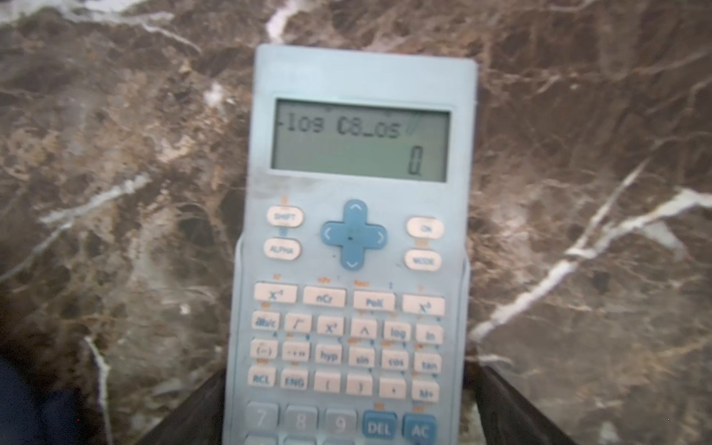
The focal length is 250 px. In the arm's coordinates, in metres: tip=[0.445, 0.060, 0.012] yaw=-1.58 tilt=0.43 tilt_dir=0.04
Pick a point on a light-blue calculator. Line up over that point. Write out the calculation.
Light-blue calculator: at (347, 354)
Spot straight below the gripper: (350, 365)
Gap right in the image ≈ -0.001 m
Gap up in the image ≈ 0.010 m
Image right, in the arm's axes = (cos(yaw), sin(yaw)) = (cos(-1.58), sin(-1.58)) = (-0.009, -1.000)
Image up, in the arm's axes = (-sin(yaw), cos(yaw)) = (1.000, -0.009)
Move = gap right · image right + gap up · image up = -0.001 · (-0.009, -1.000) + 0.010 · (1.000, -0.009) = (0.010, 0.001) m
Target = tip + move = (0.445, 0.060) + (0.010, 0.001) = (0.455, 0.061) m
Length of the move = √(0.010² + 0.001²) = 0.010 m
Lined up already (within 0.02 m)? 0.010 < 0.02, so yes
